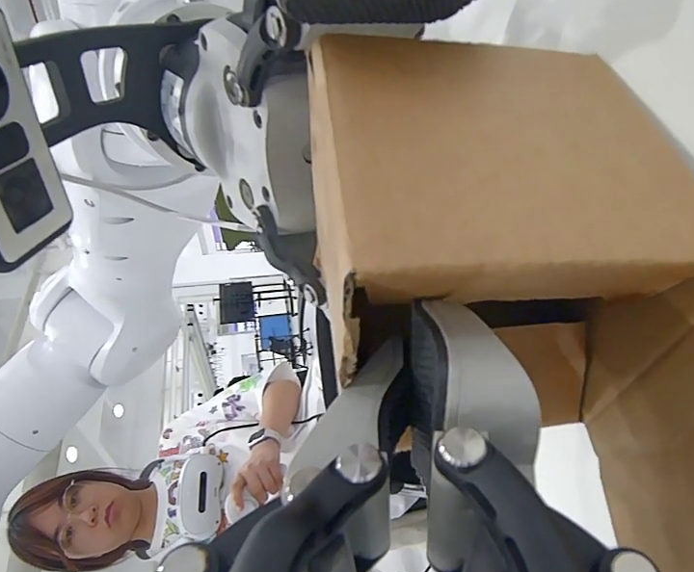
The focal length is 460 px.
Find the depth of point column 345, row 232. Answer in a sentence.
Point column 345, row 232 lies at roughly 9.0 cm from the camera.

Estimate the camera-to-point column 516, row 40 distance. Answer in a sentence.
In camera coordinates, point column 516, row 40 has a depth of 17.0 cm.

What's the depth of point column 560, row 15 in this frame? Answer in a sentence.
Relative to the camera, point column 560, row 15 sits at a depth of 14.2 cm.

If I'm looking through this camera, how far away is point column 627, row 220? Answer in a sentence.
Looking through the camera, point column 627, row 220 is about 8.8 cm away.

